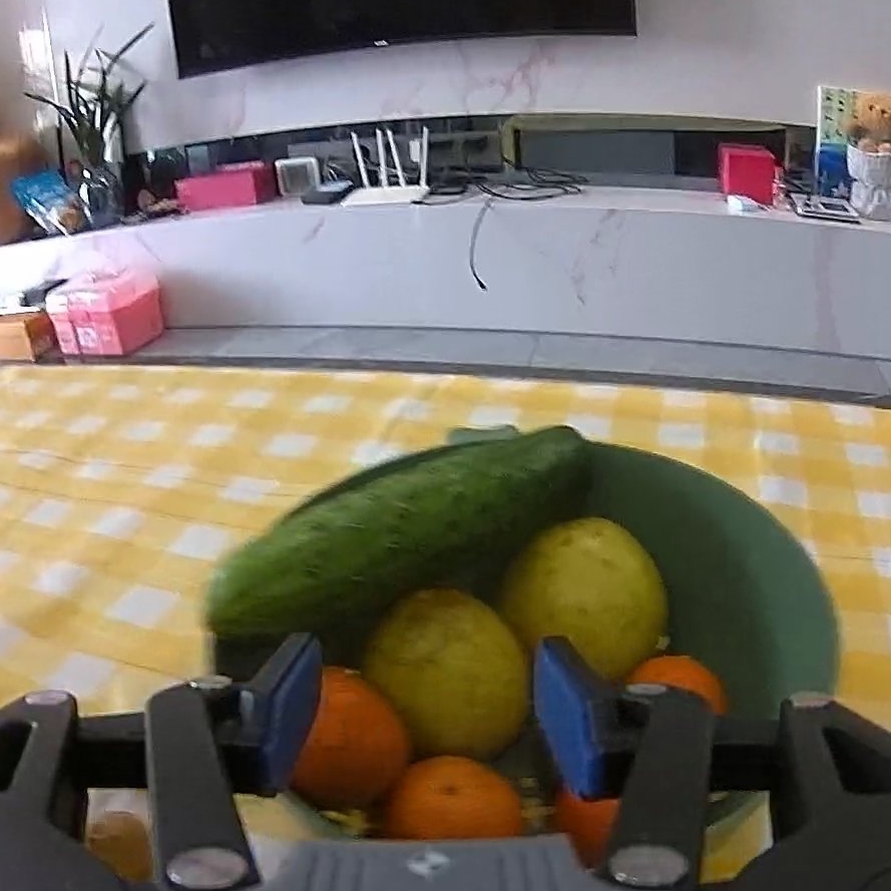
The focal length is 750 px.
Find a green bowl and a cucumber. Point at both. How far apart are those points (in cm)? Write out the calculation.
Green bowl: pixel (750, 605), depth ≈ 25.0 cm
Cucumber: pixel (382, 538), depth ≈ 23.2 cm
Gap across the image ≈ 13.2 cm
Depth gap = 25.0 - 23.2 = 1.8 cm
Distance = sqrt(gap across the image^2 + depth gap^2) = sqrt(13.2^2 + 1.8^2) = 13.3 cm
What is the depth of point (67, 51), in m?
1.872
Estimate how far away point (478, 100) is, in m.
1.699
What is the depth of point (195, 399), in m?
0.565
